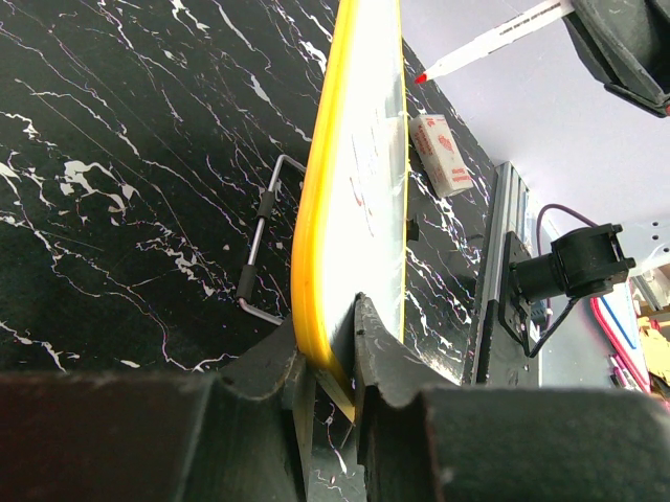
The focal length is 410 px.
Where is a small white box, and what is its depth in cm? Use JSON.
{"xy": [431, 135], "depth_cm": 54.7}
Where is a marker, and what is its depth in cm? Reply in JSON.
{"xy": [529, 21], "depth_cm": 19.7}
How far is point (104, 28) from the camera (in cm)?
28.1
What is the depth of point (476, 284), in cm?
54.7
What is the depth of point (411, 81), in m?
0.64
